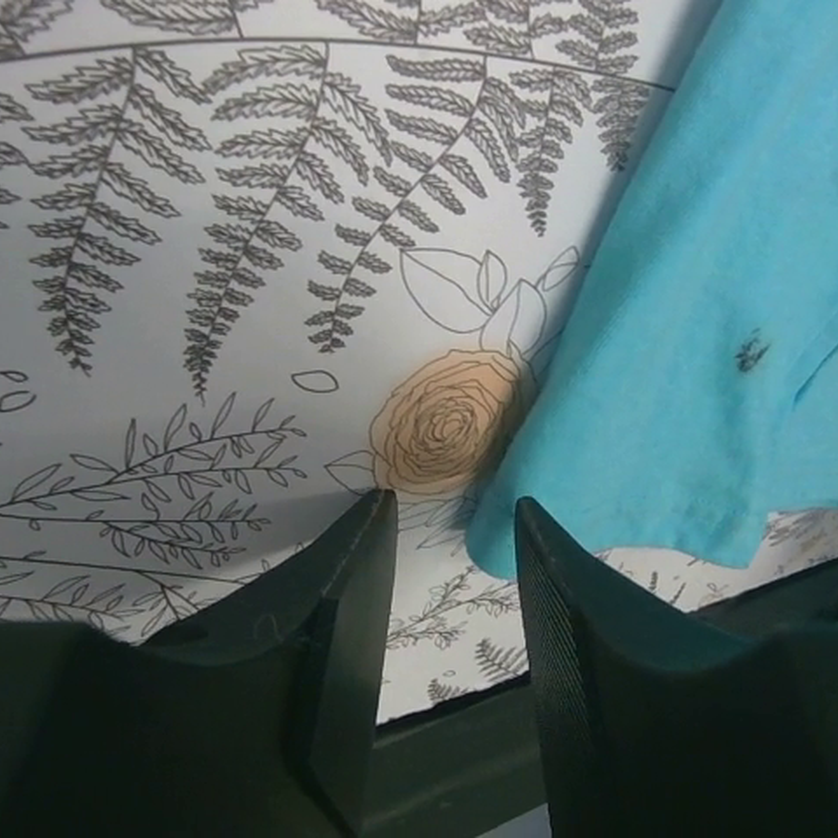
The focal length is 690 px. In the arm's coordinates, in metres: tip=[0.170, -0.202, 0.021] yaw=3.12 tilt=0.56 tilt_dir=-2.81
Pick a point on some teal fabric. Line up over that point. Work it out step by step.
Teal fabric: pixel (812, 234)
Going straight down, the gripper lands at: (429, 483)
Gap right in the picture ≈ 0.098 m
Gap up in the picture ≈ 0.042 m
Picture right, in the arm's axes = (cos(yaw), sin(yaw)) = (cos(3.12), sin(3.12)) = (-1.000, 0.022)
Picture up, in the arm's axes = (-sin(yaw), cos(yaw)) = (-0.022, -1.000)
Move = gap right × picture right + gap up × picture up = 0.098 × (-1.000, 0.022) + 0.042 × (-0.022, -1.000) = (-0.099, -0.040) m
New position = tip + move = (0.170, -0.202) + (-0.099, -0.040) = (0.071, -0.242) m
Distance to move = √((-0.099)² + (-0.040)²) = 0.107 m
Lined up before the move (within 0.02 m)? 0.107 ≥ 0.02, so no
